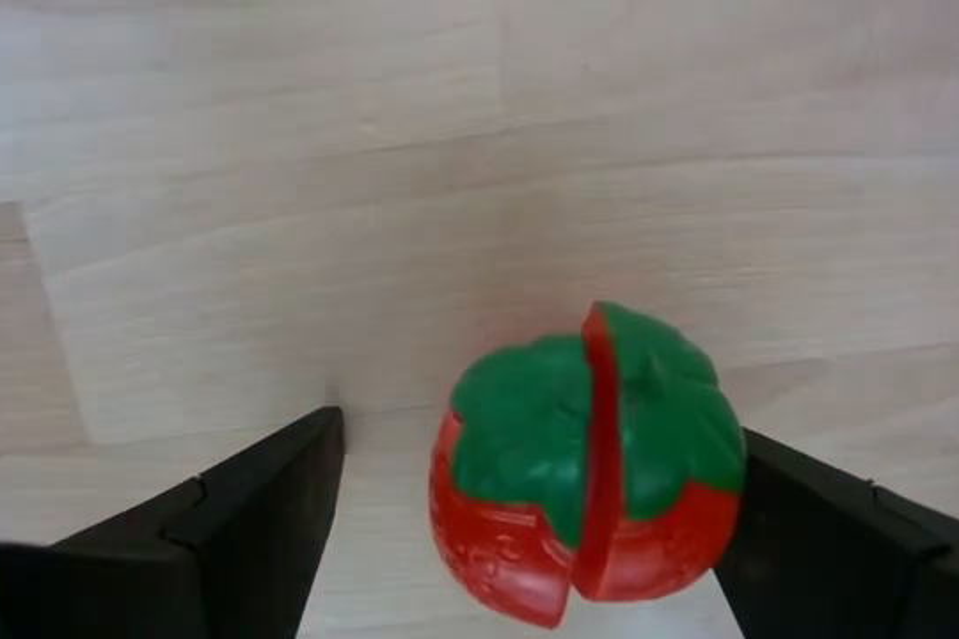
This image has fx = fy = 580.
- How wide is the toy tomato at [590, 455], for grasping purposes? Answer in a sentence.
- My estimate is 1.7 inches.
